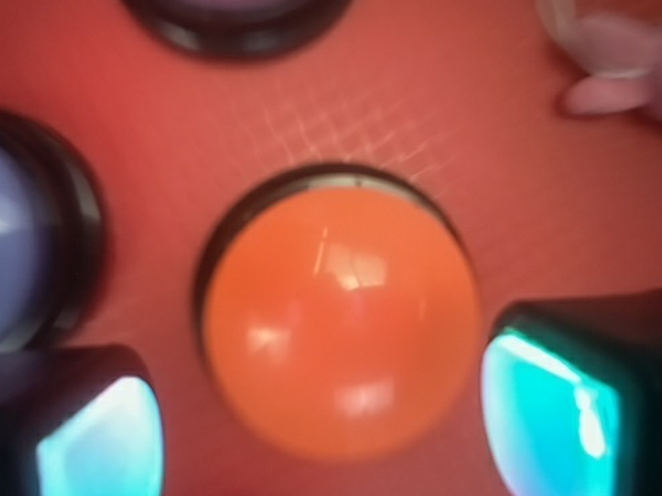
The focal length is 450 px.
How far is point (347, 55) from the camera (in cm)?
14.9
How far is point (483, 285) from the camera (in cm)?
15.2
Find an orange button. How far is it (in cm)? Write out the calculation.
Pixel: (341, 308)
Opposite edges: (341, 187), (341, 459)
Span in the image = 459 - 187 = 272 px
Actual span ~ 7.0 cm
Depth = focal length * actual span / span in the image = 450 * 7.0 / 272 = 11.6 cm
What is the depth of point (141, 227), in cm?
14.1
